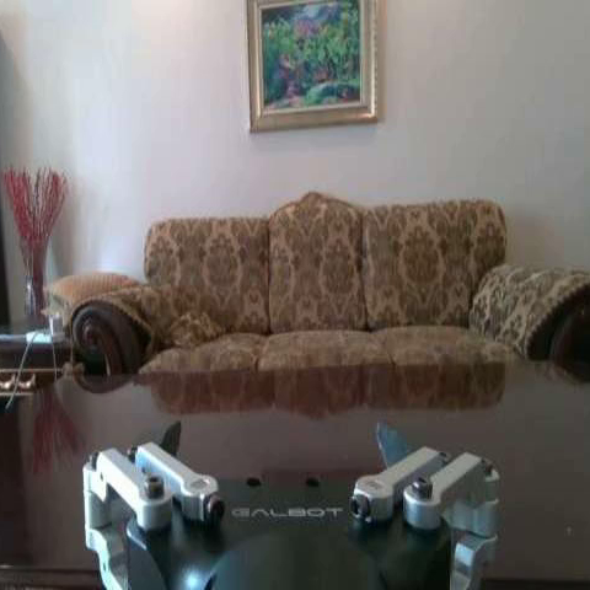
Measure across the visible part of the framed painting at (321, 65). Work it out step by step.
Actual size ≈ 78.3 cm
Opposite edges: (250, 65), (376, 65)
Size in pixels = 376 − 250 = 126 px
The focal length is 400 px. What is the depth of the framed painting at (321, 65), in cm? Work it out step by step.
Depth = focal length × actual size / size in pixels = 400 × 78.3 / 126 = 248.6 cm
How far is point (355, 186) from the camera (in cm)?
253.4
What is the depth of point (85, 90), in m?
2.701
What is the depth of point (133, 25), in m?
2.630
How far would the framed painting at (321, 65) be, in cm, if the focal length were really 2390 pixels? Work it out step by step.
Depth = focal length × actual size / size in pixels = 2390 × 78.3 / 126 = 1485.2 cm
